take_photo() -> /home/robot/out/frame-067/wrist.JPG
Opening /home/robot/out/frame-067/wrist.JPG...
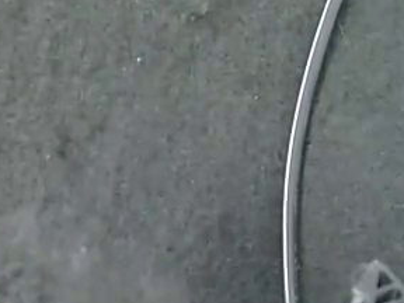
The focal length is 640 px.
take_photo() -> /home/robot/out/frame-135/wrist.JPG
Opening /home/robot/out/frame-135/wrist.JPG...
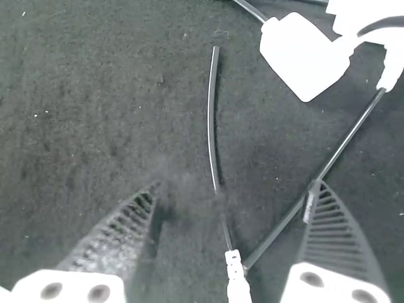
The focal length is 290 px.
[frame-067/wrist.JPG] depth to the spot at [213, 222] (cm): 17.5
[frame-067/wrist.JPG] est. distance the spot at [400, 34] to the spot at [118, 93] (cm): 8.1
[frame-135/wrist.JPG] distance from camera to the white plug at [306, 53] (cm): 17.6
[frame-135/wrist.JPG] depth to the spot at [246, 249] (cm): 16.3
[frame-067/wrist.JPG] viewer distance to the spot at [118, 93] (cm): 18.4
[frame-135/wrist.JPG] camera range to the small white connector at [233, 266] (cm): 15.8
